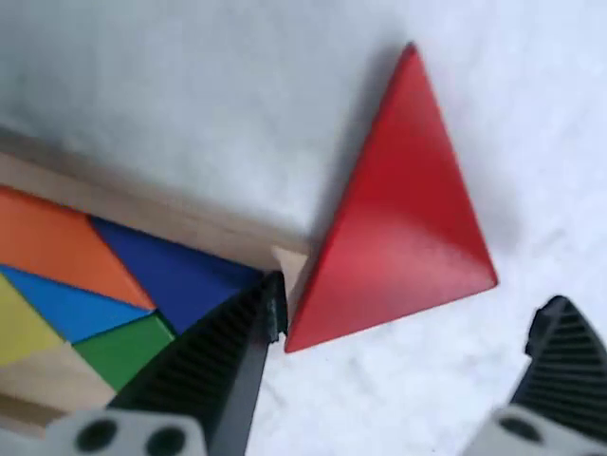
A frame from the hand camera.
Can you tell if pixel (365, 327) is closer to the camera than pixel (434, 183)? Return JSON.
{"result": false}

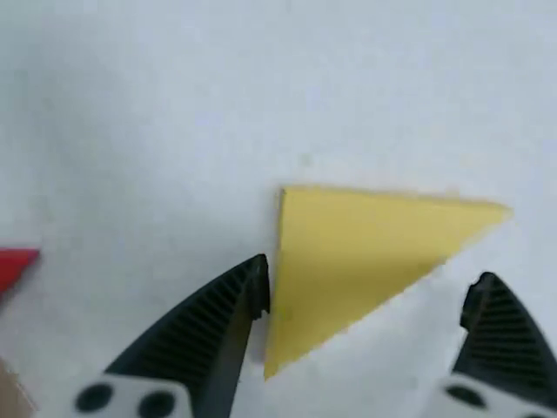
Can you tell if pixel (76, 254) is closer to the camera than pixel (395, 16)? Return JSON.
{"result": false}

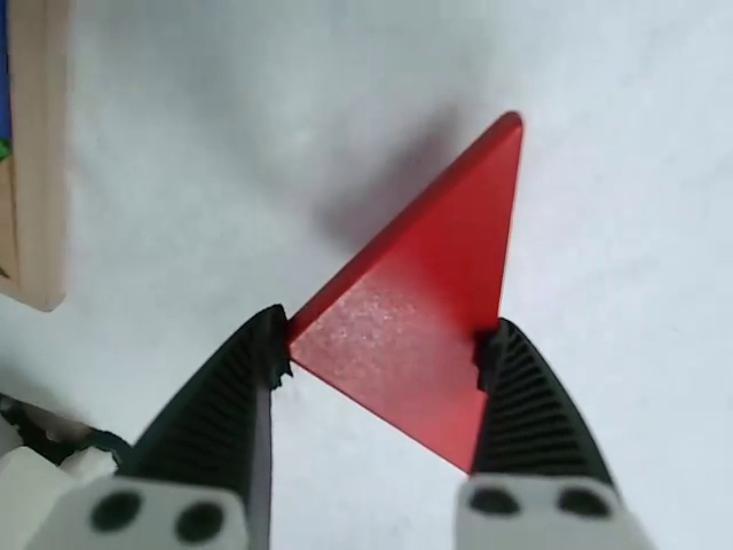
Can you tell if pixel (552, 48) is closer to the camera than pixel (656, 383)? Return JSON.
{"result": true}

